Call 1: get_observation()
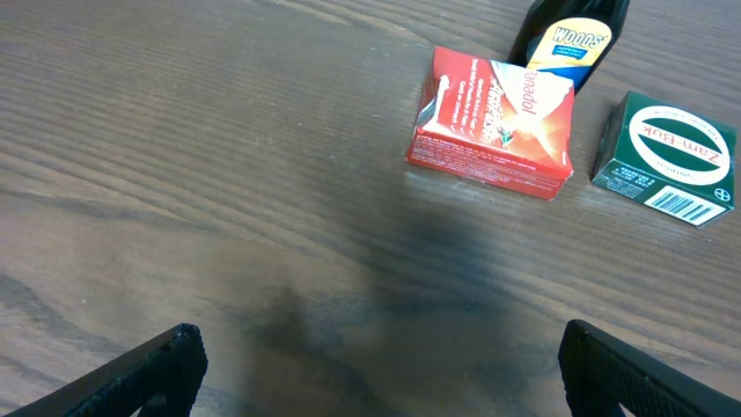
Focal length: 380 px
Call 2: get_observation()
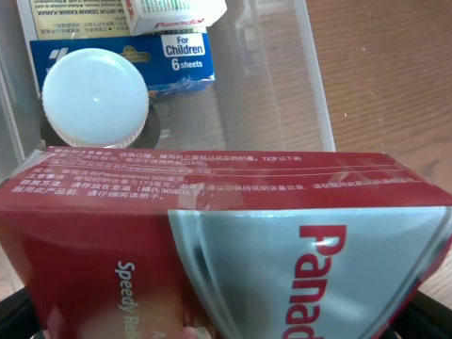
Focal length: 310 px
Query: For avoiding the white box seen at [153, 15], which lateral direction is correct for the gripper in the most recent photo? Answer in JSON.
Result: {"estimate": "right"}
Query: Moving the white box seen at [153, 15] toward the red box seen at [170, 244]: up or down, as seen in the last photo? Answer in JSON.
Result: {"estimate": "down"}
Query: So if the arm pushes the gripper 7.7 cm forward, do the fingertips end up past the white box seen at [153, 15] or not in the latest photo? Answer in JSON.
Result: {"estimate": false}
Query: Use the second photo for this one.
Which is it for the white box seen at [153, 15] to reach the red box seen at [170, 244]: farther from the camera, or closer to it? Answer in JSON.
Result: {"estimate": "closer"}
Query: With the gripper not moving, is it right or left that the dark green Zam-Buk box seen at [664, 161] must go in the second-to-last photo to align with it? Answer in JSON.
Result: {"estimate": "left"}
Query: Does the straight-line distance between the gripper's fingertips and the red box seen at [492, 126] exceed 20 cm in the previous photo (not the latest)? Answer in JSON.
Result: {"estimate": false}
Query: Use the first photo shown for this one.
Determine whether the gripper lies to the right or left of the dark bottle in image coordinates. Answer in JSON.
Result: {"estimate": "left"}
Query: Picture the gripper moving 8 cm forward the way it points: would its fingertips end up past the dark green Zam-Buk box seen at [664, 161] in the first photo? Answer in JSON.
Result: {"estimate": false}
